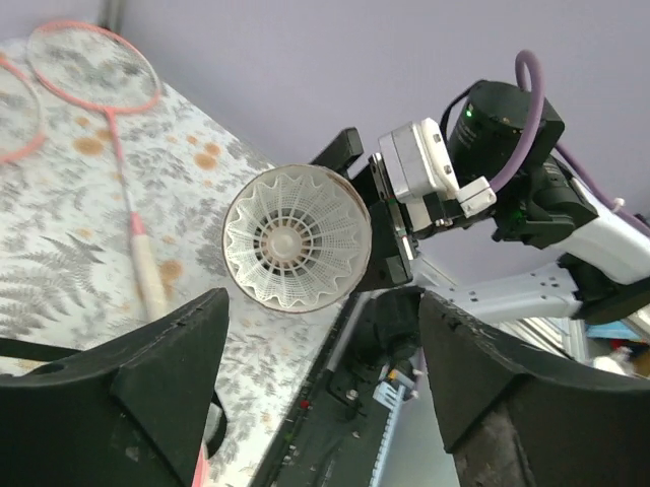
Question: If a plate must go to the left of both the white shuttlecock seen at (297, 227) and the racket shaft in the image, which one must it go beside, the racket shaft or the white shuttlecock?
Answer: the racket shaft

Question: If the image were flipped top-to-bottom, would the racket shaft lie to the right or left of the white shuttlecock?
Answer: left

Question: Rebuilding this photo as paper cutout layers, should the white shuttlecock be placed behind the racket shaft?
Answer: no

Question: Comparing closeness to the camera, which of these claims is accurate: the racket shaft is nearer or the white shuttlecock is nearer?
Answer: the white shuttlecock is nearer

